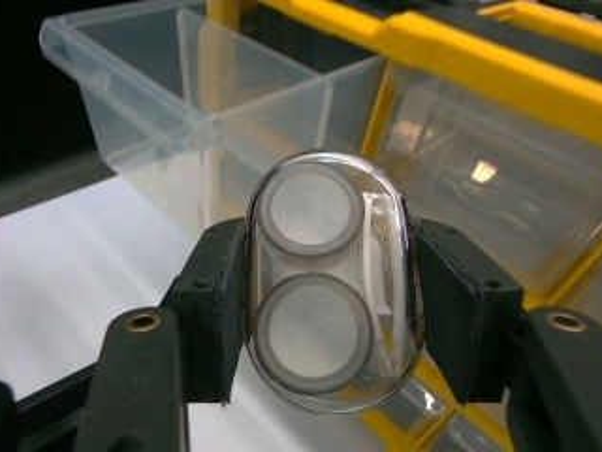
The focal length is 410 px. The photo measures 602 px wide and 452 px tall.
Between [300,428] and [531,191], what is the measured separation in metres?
0.272

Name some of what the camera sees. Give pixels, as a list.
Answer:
- small clear oval case (332, 279)

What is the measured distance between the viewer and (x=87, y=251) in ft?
1.488

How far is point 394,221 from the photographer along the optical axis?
0.100 metres

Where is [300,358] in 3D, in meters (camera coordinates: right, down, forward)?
(0.000, 0.029, 0.089)

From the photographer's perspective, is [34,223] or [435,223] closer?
[435,223]

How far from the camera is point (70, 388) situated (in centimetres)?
6.4

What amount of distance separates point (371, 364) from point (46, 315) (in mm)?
403

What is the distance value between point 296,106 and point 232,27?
129 mm

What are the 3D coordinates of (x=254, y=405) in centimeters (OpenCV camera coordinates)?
(-4.0, 15.7, 35.7)

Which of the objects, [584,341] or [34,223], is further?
[34,223]

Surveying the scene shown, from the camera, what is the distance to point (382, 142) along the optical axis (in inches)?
8.91

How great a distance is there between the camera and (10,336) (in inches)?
14.56

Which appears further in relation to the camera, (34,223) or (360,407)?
(34,223)

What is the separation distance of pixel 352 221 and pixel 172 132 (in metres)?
0.081

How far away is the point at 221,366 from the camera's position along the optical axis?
7.6cm

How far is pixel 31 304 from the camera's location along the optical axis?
39.6cm

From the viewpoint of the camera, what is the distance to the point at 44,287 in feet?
1.351
